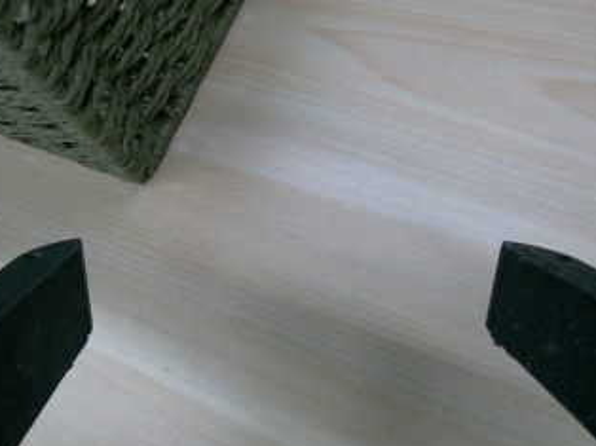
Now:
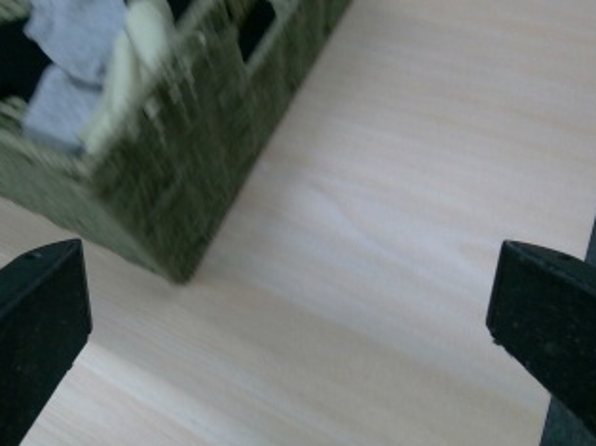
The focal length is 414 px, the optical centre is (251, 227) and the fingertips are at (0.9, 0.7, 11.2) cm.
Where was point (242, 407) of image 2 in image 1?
[234, 343]
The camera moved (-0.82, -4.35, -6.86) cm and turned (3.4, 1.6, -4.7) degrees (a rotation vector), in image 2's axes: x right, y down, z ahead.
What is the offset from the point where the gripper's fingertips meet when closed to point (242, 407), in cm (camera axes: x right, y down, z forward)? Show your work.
Match in image 1: (234, 343)
Lens distortion: small
With the camera's turn undone = (234, 343) rotated by (-3.4, -1.6, 4.7) degrees = (211, 368)
Parallax in y = 368 - 407 = -39 px
Pixels from centre = 368 - 227 = 141 px
Depth = (focal length × move down - pixels from centre × move ahead) / parallax = (414 × (-4.35) - 141 × (-6.86)) / (-39) = (-1800.9 - (-967.26)) / (-39) = -833.64 / (-39) = 21.4 cm
Right of the camera = (x - centre x) × depth / focal length = (242 - 251) × 21.4 / 414 = -0.5 cm
Down from the camera = (y - centre y) × depth / focal length = (407 - 227) × 21.4 / 414 = 9.3 cm
Offset = (right, down, depth) - fingertips = (-0.5, 9.3, 21.4) - (0.9, 0.7, 11.2) = (-1.4, 8.6, 10.2) cm
If I closed now, would that point be between the fingertips? no
